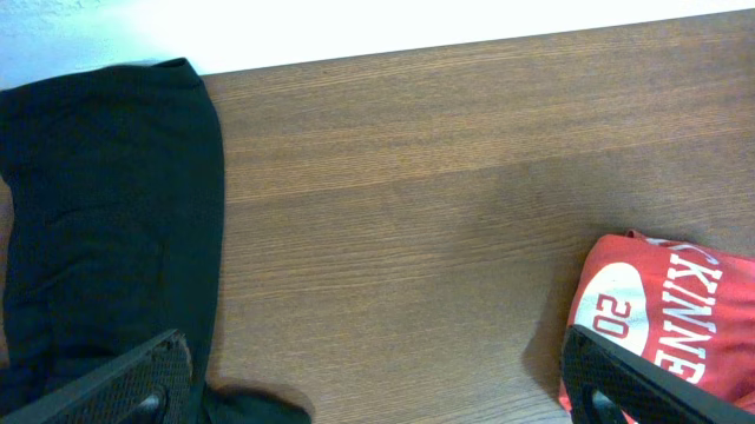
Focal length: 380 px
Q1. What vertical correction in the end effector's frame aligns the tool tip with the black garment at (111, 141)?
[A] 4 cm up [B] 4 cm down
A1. B

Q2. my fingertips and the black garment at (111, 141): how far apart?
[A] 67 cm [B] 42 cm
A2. B

